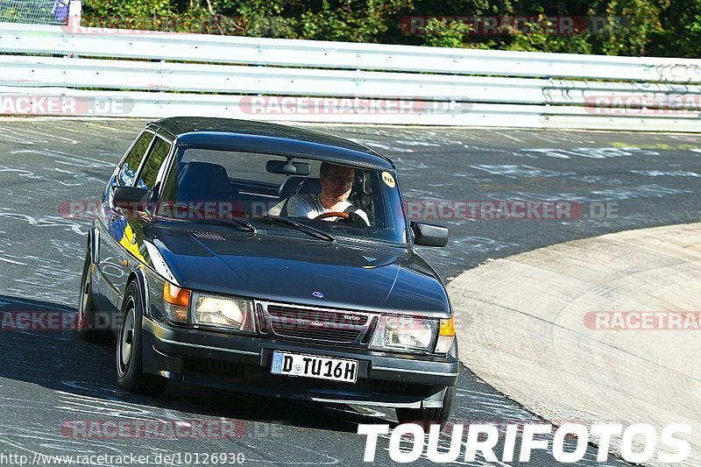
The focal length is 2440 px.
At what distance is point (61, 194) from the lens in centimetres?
2602

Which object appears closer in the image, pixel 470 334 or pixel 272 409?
pixel 272 409

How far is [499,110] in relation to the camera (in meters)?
41.1

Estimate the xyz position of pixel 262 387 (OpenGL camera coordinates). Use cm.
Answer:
(-44, -77, -1222)

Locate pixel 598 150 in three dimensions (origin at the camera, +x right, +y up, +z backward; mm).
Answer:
(4017, 1351, -39625)

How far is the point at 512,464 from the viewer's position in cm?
1265

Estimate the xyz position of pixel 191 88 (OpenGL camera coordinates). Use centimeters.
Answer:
(-233, 214, -3584)

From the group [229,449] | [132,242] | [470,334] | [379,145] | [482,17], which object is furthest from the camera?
[482,17]

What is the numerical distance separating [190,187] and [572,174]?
69.8 ft

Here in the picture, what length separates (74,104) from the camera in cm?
3469

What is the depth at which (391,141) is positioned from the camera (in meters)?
36.5

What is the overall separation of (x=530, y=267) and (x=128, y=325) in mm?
12208

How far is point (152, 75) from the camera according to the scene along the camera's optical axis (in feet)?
117

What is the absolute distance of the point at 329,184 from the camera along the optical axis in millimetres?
15086

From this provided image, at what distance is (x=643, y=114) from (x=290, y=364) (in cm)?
3271

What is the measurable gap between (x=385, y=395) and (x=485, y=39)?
38.5m

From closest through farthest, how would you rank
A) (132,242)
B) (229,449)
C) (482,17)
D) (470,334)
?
(229,449), (132,242), (470,334), (482,17)

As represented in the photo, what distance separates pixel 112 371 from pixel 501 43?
36259 mm

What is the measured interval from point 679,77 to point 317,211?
29.4 metres

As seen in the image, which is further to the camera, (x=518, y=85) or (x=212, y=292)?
(x=518, y=85)

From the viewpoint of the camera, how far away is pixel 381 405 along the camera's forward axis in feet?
41.1

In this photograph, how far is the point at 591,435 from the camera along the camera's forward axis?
14.6 metres

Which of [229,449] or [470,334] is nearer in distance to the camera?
[229,449]
